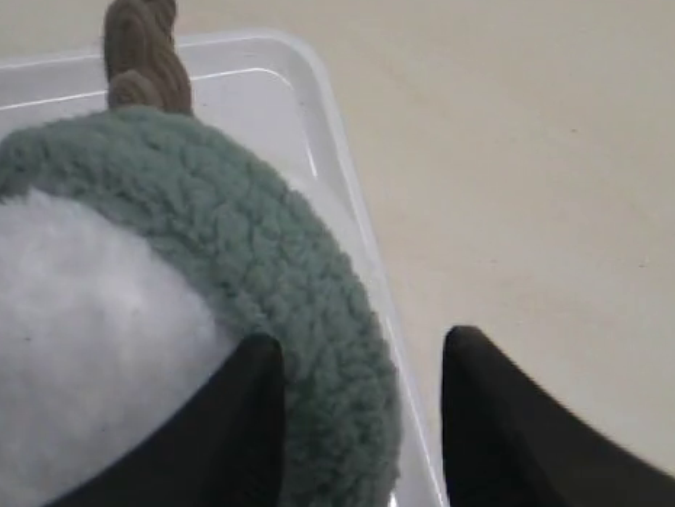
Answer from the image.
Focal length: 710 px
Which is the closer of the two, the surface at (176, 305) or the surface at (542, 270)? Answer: the surface at (176, 305)
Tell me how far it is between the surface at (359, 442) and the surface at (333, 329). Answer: approximately 0.022 m
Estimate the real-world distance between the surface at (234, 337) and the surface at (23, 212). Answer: approximately 0.051 m
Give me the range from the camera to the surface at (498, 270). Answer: approximately 0.360 m
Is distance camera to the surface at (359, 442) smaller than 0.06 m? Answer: nope
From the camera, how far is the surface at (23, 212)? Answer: approximately 0.145 m
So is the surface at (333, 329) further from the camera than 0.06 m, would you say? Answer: yep
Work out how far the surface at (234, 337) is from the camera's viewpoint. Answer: approximately 0.135 m
